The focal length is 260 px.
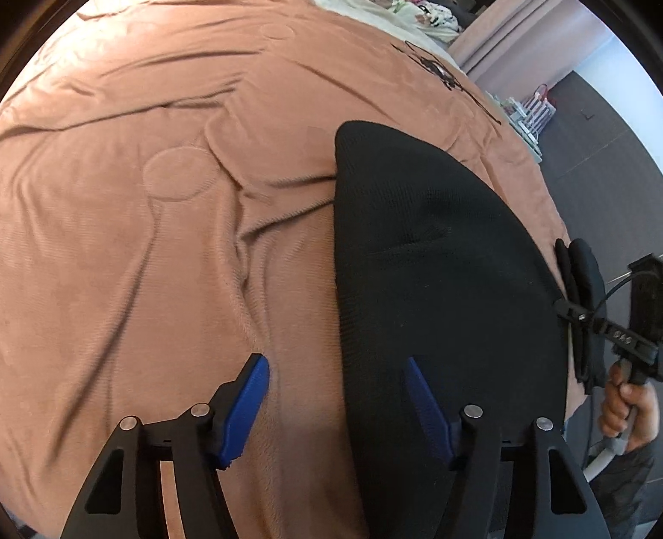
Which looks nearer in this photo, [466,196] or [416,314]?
[416,314]

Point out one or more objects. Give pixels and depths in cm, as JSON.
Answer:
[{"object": "pants", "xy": [439, 257], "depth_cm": 15.4}]

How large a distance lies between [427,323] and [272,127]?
17.8cm

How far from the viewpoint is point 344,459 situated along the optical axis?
107mm

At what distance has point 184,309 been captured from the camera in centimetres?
10.7

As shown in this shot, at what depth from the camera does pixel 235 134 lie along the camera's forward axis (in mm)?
162

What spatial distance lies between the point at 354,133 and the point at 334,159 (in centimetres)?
2.6

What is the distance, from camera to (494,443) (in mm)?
50

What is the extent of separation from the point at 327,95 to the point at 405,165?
0.480 feet

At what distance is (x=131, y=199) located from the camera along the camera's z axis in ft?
0.374

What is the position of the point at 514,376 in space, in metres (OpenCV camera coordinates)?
(0.134, 0.075, 0.145)

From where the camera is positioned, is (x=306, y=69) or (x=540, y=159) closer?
(x=306, y=69)

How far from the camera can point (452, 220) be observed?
169 millimetres

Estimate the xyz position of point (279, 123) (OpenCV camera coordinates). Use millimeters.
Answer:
(-42, -118, 185)

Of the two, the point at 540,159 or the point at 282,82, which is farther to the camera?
the point at 540,159

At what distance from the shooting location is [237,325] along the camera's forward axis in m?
0.114

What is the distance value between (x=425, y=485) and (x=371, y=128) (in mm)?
235

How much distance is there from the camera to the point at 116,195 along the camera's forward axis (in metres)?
0.110
